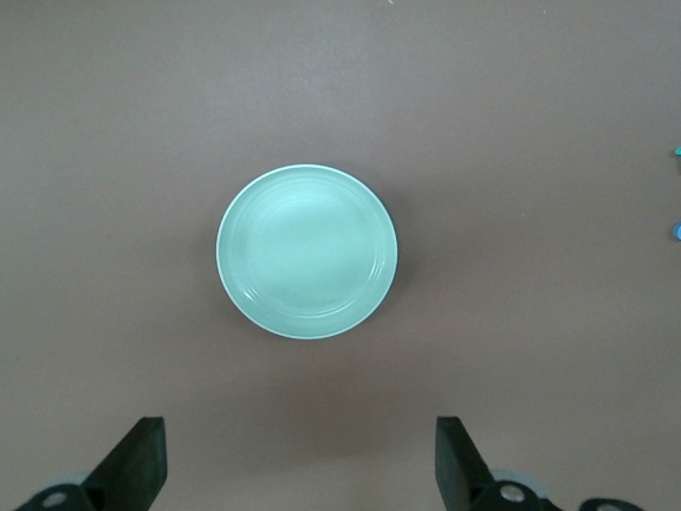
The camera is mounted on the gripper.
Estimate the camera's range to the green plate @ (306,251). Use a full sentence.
From the lens, the green plate @ (306,251) is about 20.6in away.
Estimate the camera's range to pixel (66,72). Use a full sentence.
From the lens, pixel (66,72) is about 18.3in away.
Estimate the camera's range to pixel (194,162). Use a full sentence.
From the lens, pixel (194,162) is about 19.5in away.
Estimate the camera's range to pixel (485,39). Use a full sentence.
From the lens, pixel (485,39) is about 18.9in away.
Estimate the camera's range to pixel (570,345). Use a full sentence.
From the lens, pixel (570,345) is about 22.6in away.
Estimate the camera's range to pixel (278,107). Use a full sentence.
From the lens, pixel (278,107) is about 19.1in away.
